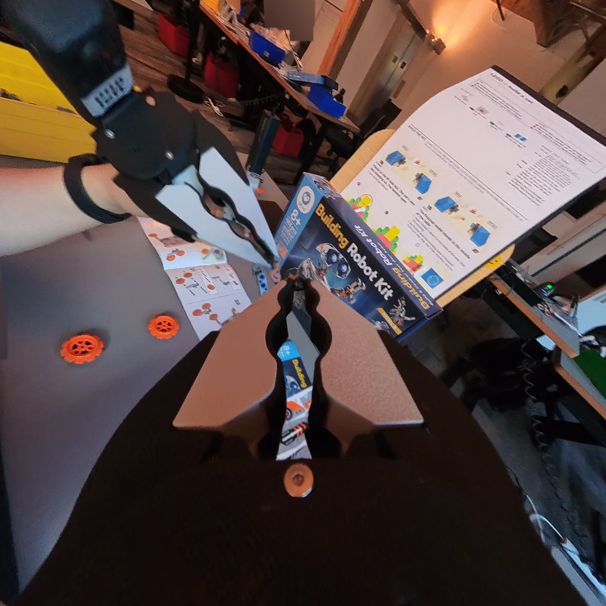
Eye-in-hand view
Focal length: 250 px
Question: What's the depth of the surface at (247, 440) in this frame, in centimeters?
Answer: 7 cm

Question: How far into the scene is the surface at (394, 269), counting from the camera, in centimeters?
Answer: 38 cm

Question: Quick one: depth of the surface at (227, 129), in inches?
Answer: 109 in

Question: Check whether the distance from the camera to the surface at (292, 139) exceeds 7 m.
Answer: no

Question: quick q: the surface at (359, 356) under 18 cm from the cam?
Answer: yes

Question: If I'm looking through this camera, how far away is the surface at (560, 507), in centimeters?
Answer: 162 cm

